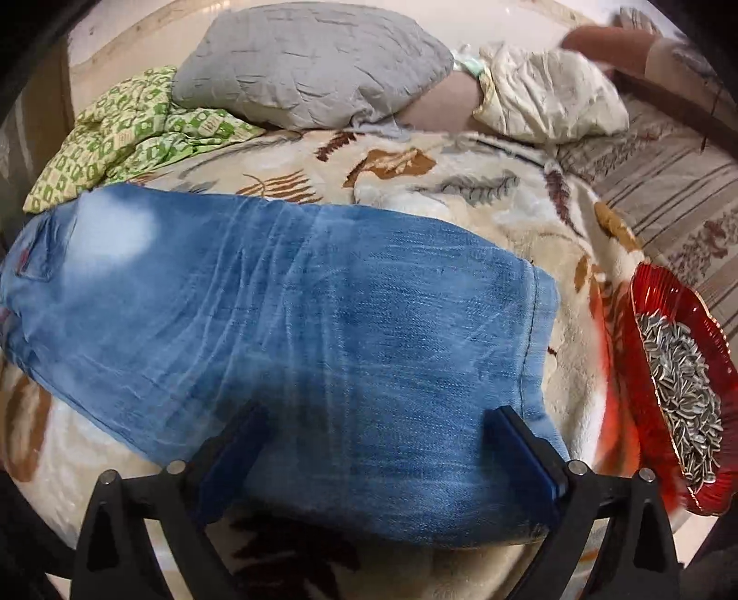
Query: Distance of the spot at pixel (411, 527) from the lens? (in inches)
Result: 3.1 inches from the camera.
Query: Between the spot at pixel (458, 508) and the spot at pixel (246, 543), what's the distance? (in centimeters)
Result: Just about 8.9 centimeters.
